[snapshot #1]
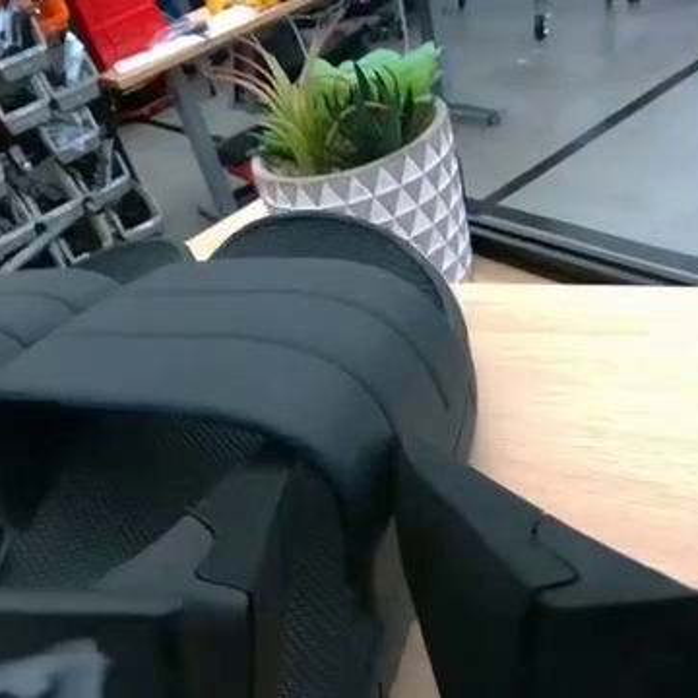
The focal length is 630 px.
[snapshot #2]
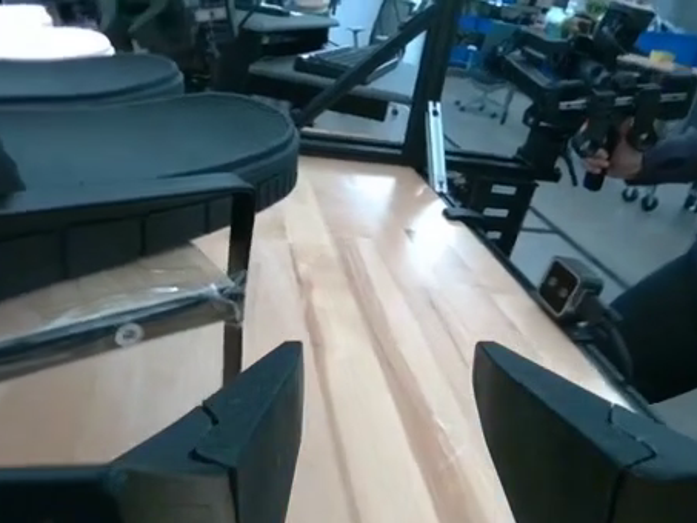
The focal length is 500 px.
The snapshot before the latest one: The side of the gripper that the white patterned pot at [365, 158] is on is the right.
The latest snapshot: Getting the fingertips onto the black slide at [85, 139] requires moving 10 cm to the left, 4 cm up and 7 cm forward.
